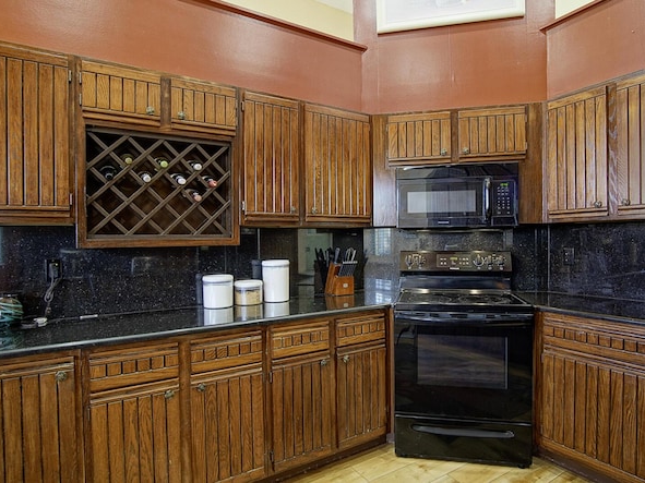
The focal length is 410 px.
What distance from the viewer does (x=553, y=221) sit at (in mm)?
2605

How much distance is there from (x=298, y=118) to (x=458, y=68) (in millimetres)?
1193

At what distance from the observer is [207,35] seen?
2372 millimetres

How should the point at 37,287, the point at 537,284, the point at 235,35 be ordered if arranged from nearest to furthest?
the point at 37,287 → the point at 235,35 → the point at 537,284

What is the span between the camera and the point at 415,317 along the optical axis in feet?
8.04

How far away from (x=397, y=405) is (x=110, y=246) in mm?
1842

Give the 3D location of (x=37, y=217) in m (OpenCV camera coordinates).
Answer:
(-1.27, -0.11, 1.85)

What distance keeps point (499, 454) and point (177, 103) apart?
8.68 ft

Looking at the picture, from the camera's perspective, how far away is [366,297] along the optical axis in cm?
280

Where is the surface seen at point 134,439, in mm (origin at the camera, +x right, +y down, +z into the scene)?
(-814, 862, 1793)

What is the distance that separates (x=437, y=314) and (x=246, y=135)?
152 cm

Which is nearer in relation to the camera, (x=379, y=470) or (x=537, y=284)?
(x=379, y=470)

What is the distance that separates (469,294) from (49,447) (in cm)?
242

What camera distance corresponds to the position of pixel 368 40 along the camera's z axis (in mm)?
2972

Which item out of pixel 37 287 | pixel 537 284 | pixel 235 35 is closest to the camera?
pixel 37 287

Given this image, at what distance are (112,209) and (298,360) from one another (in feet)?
4.19

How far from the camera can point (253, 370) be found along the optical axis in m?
2.08

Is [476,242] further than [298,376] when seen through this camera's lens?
Yes

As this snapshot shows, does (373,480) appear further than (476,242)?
No

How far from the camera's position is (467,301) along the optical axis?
251cm

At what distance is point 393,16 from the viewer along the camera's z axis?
289 centimetres

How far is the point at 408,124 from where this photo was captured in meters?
2.80

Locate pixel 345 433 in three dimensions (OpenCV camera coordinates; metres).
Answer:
(0.13, 1.11, 2.39)
